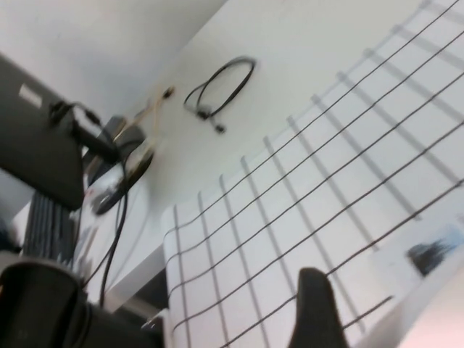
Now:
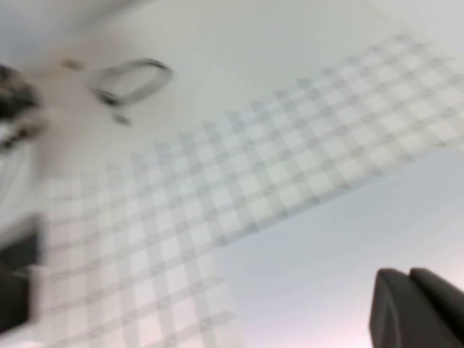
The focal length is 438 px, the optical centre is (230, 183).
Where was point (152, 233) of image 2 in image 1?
[264, 248]
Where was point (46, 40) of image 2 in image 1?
[147, 79]
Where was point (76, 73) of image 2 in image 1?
[174, 99]
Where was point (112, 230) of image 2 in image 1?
[220, 255]
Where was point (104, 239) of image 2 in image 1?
[214, 266]
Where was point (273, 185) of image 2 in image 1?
[413, 148]
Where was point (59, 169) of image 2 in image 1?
[166, 199]
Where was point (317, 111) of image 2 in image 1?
[455, 31]
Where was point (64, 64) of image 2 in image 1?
[163, 95]
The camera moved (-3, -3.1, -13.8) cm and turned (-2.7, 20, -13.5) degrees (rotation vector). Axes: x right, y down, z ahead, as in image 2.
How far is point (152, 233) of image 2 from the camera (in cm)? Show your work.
In image 1: (264, 248)
Lens distortion: small
With the camera's turn undone = (264, 248) rotated by (2.7, -20, 13.5) degrees = (95, 217)
Shift in x = 95 − 152 = -57 px
Pixels from centre = 95 − 230 = -135 px
Depth = (focal length × move right − pixels from centre × move ahead) / shift = (438 × (-3) − (-135) × (-13.8)) / (-57) = (-1314 − 1863) / (-57) = -3177 / (-57) = 55.7 cm
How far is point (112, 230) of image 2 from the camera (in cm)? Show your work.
In image 1: (220, 255)
Lens distortion: small
With the camera's turn undone = (220, 255) rotated by (2.7, -20, 13.5) degrees = (45, 215)
Shift in x = 45 − 112 = -67 px
Pixels from centre = 45 − 230 = -185 px
Depth = (focal length × move right − pixels from centre × move ahead) / shift = (438 × (-3) − (-185) × (-13.8)) / (-67) = (-1314 − 2553) / (-67) = -3867 / (-67) = 57.7 cm
